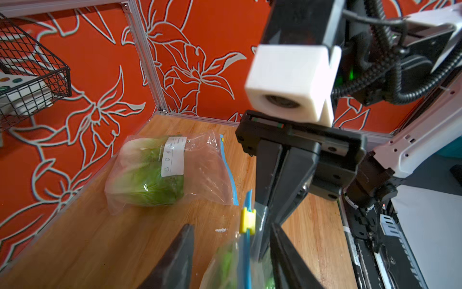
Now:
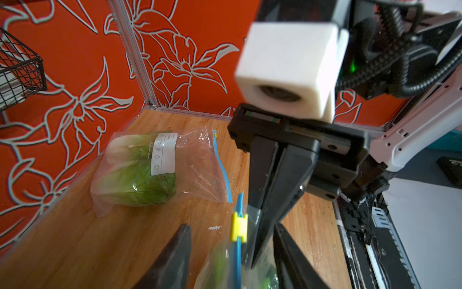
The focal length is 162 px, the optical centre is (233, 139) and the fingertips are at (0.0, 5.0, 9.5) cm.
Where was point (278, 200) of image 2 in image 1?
[282, 198]
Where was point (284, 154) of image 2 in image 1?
[288, 156]
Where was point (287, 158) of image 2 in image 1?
[290, 159]
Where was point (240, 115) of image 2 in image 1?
[247, 121]
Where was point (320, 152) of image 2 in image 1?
[321, 153]
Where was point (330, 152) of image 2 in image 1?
[330, 154]
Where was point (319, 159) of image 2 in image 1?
[320, 160]
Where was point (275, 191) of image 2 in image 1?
[279, 189]
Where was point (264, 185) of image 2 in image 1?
[269, 184]
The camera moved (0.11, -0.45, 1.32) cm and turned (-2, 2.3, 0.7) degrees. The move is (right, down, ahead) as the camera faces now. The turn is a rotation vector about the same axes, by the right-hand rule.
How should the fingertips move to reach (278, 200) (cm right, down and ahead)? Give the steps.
In image 1: (282, 198)
Lens distortion: small
With the camera's turn undone = (282, 198) rotated by (2, -2.3, -0.7) degrees = (275, 191)
Shift in y = 191 − 200 = -9 px, too small to triangulate
Estimated depth ≈ 11.2 cm
Right of the camera ≈ 3.1 cm
Down from the camera ≈ 3.9 cm
From the fingertips = (right, down, depth) − fingertips = (3.1, 3.9, 11.2) − (0.0, 5.0, 9.5) = (3.1, -1.1, 1.7) cm
Between the fingers? no
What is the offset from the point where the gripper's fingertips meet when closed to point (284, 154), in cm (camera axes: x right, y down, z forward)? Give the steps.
In image 1: (288, 156)
Lens distortion: small
With the camera's turn undone = (288, 156) rotated by (2, -2.3, -0.7) degrees = (281, 149)
Shift in y = 149 − 154 = -5 px, too small to triangulate
Estimated depth ≈ 12.2 cm
Right of the camera = (x − centre x) × depth / focal length = (284 − 233) × 12.2 / 162 = 3.8 cm
Down from the camera = (y − centre y) × depth / focal length = (154 − 139) × 12.2 / 162 = 1.1 cm
From the fingertips = (right, down, depth) − fingertips = (3.8, 1.1, 12.2) − (0.0, 5.0, 9.5) = (3.8, -3.9, 2.7) cm
Between the fingers? no
